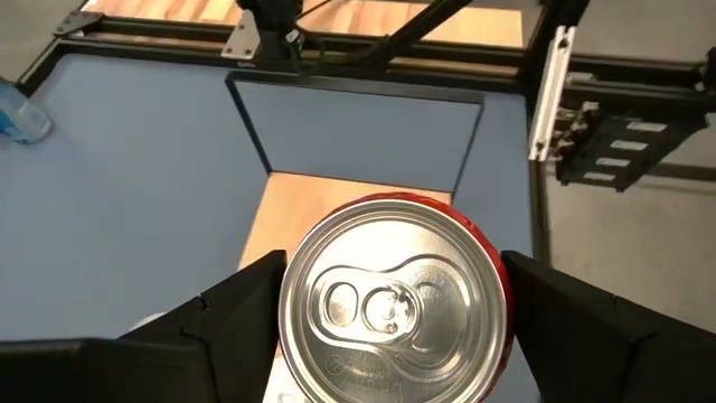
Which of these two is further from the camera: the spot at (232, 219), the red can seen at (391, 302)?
The spot at (232, 219) is the farther one.
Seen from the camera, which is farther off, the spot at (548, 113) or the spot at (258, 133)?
The spot at (258, 133) lies farther out.
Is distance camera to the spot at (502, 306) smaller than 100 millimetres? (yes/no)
Yes.
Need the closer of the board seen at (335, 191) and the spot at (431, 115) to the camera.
It looks like the board seen at (335, 191) is nearer.
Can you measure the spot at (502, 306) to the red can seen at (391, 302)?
Estimated: 26 millimetres.
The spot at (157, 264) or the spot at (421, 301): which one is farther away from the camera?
the spot at (157, 264)
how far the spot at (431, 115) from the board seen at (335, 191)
Close to 205 millimetres.
